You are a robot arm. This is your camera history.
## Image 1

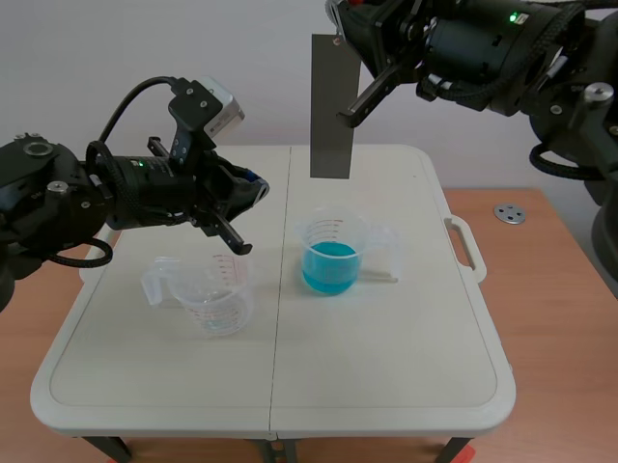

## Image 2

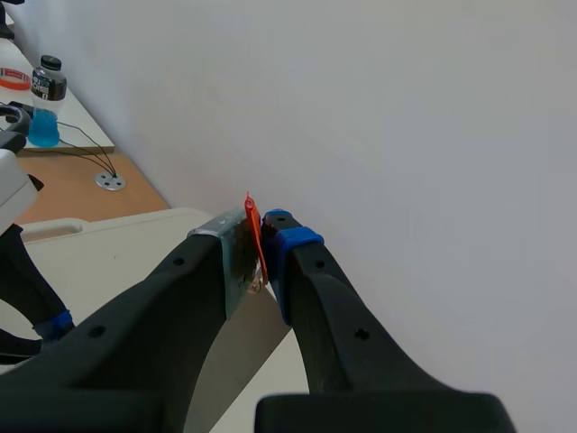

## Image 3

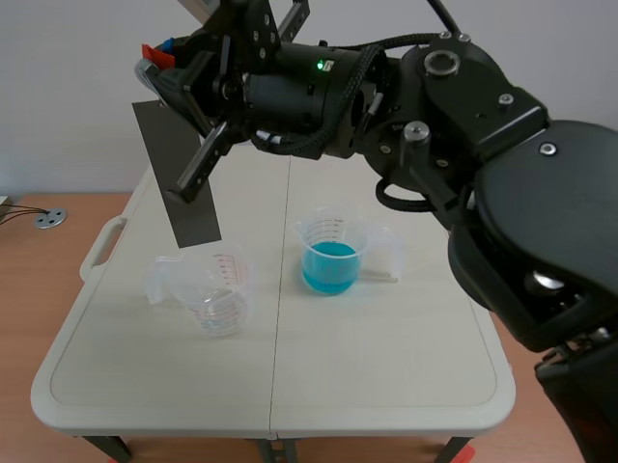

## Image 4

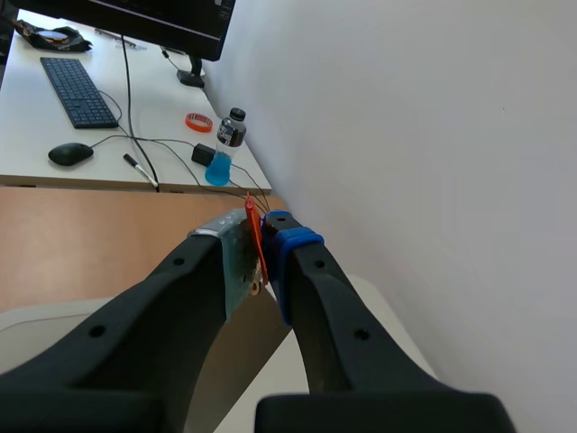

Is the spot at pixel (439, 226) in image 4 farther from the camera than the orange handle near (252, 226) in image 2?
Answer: yes
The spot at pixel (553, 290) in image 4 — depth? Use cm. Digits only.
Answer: 50.0
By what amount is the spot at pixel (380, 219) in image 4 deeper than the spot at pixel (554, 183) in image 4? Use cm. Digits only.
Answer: 26.5
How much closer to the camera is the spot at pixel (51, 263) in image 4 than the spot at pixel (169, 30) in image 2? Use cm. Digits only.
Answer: 17.6
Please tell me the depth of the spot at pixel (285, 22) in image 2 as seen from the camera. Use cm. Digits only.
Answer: 63.8
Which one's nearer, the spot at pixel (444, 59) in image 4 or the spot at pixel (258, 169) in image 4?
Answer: spot at pixel (444, 59) in image 4
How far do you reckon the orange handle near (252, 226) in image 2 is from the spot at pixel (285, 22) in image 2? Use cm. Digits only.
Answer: 62.5
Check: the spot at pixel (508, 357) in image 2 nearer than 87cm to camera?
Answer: yes
